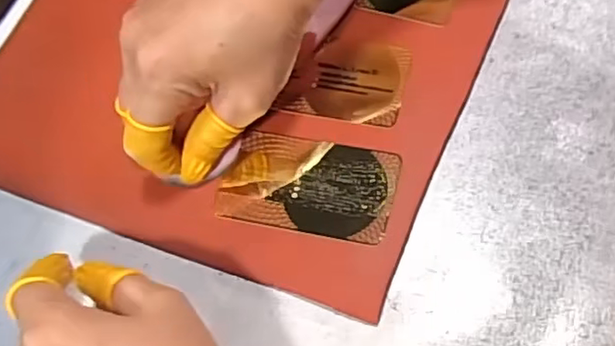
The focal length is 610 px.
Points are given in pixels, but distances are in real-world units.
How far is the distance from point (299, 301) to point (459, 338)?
0.250 feet

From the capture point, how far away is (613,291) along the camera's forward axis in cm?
25.2

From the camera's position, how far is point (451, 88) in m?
0.315

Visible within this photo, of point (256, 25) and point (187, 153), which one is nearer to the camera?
point (256, 25)

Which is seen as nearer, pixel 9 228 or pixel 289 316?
pixel 289 316

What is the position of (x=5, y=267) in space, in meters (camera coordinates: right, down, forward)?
(-0.150, 0.049, 0.327)

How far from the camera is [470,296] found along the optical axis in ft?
0.875

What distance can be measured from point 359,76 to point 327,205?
2.94 inches

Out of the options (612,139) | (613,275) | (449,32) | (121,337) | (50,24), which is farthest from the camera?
(50,24)

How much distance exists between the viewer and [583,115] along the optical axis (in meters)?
0.295

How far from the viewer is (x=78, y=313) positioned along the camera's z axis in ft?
0.759

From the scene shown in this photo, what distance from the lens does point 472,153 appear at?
0.977ft

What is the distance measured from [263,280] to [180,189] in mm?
65

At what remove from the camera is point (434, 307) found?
268 millimetres

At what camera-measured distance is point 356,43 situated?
330 millimetres

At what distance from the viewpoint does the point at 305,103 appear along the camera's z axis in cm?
32.0

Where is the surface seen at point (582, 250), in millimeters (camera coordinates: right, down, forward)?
(127, 35, 264)

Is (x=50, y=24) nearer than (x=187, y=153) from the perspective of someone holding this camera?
No

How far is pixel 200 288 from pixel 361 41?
15.3 cm

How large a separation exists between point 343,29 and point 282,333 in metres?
0.165

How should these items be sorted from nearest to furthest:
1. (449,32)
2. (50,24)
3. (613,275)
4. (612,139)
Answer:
(613,275) → (612,139) → (449,32) → (50,24)

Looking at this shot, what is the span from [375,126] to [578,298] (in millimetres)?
128

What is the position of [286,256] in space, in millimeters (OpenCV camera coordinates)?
(-9, 40, 291)
